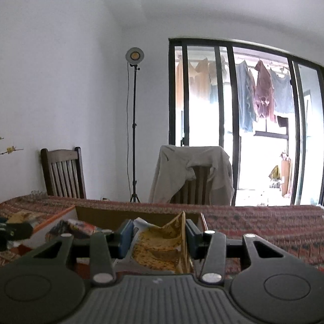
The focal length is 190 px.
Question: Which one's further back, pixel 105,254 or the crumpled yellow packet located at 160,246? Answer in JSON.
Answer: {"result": "crumpled yellow packet located at 160,246"}

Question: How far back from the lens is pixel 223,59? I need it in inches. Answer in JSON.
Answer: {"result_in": 77.8}

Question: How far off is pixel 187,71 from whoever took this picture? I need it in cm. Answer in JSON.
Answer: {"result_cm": 196.0}

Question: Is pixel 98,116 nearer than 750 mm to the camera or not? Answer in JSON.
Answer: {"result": false}

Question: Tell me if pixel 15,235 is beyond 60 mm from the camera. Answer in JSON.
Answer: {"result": true}

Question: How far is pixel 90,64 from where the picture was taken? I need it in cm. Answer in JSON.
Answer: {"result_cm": 133.5}

